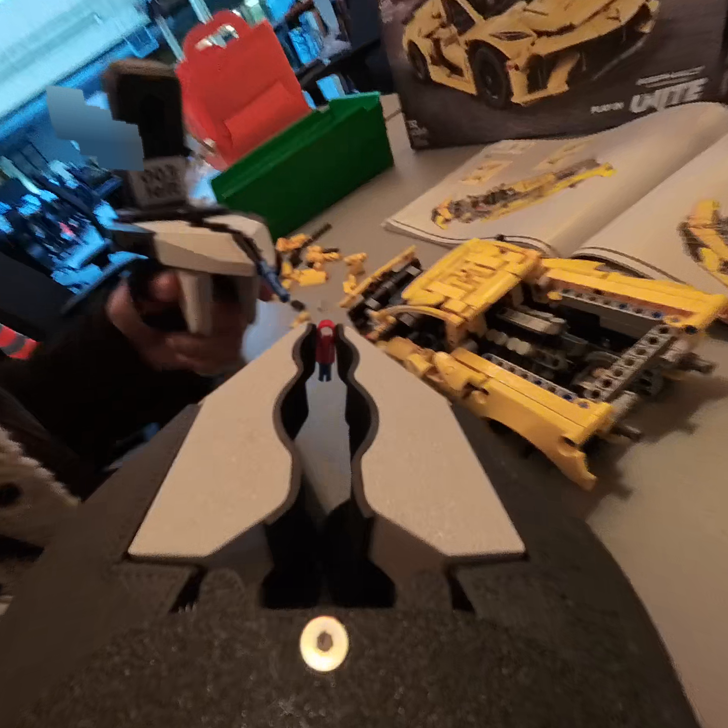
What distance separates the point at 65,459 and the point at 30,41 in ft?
22.698

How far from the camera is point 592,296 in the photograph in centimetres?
23.7

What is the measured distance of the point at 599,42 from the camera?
0.403 meters

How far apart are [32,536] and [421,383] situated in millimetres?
294

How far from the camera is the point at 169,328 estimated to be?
25.1 centimetres

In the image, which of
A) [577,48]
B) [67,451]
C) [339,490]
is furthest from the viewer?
[577,48]

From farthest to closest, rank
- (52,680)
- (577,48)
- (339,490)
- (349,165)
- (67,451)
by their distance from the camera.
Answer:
(349,165)
(577,48)
(67,451)
(339,490)
(52,680)

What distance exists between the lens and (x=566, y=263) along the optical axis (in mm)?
260

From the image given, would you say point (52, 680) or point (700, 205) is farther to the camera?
point (700, 205)

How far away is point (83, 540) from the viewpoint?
0.201 ft

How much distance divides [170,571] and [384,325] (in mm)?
248

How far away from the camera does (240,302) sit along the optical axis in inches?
9.57

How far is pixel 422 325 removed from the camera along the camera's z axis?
292 millimetres

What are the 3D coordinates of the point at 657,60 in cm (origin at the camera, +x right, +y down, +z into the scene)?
(25.9, -27.1, 38.4)

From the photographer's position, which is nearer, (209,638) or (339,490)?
(209,638)

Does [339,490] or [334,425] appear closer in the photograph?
[339,490]

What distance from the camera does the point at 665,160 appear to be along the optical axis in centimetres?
33.1

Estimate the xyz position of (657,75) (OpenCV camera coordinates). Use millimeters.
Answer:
(263, -262, 390)

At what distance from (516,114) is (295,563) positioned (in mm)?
549

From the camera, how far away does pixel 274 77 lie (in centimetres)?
101.5

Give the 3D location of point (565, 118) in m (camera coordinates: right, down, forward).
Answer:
(0.220, -0.274, 0.468)

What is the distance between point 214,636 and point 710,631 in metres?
0.194

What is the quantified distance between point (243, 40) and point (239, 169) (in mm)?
468
